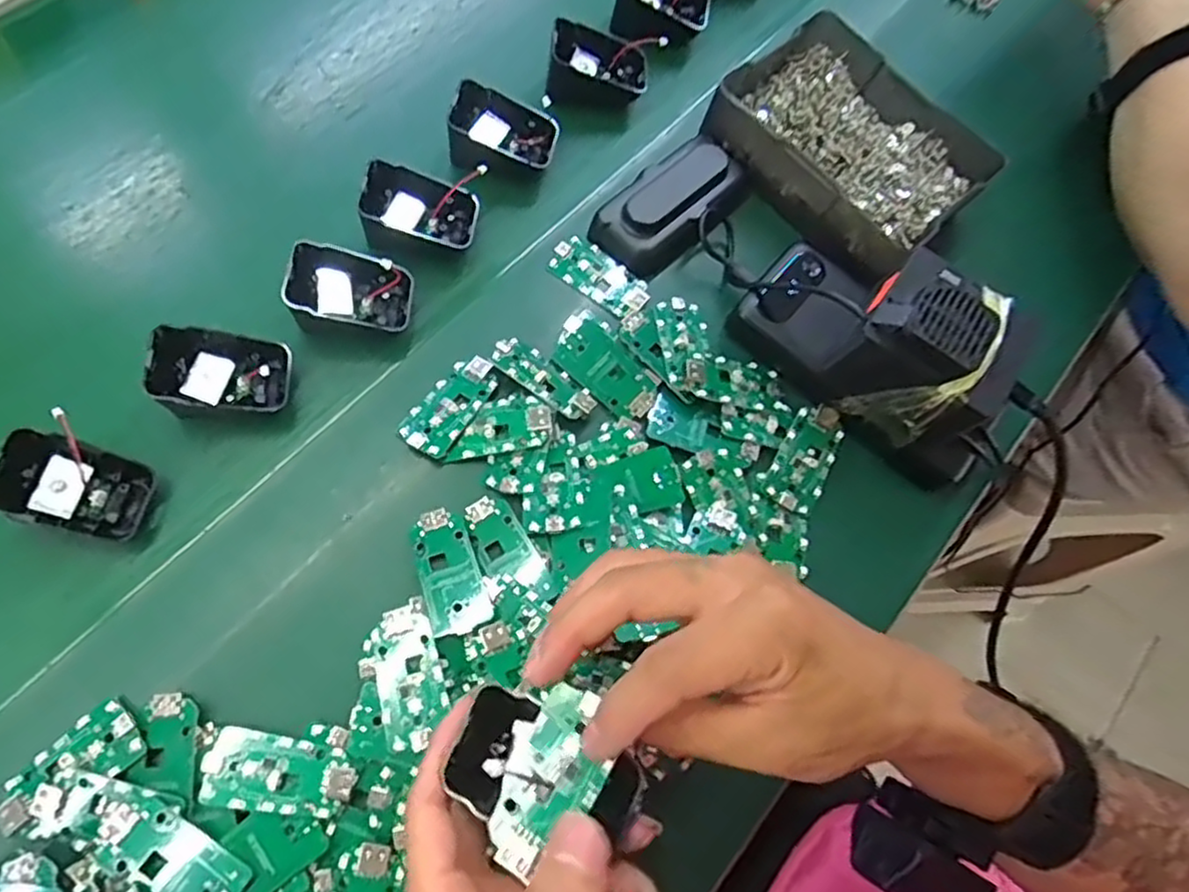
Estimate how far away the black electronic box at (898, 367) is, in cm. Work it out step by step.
Opposite edges: (783, 254), (995, 416)
True size ≈ 14.4 cm
Apparent size = √((995 - 783)² + (416 - 254)²) = 267 px
Focal length ≈ 700 px
Distance from the camera = focal length × true size / apparent size = 700 × 14.4 / 267 = 37.8 cm
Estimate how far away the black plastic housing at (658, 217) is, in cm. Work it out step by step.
Opposite edges: (610, 256), (729, 155)
True size ≈ 9.7 cm
Apparent size = √((729 - 610)² + (256 - 155)²) = 156 px
Distance from the camera = focal length × true size / apparent size = 700 × 9.7 / 156 = 43.5 cm
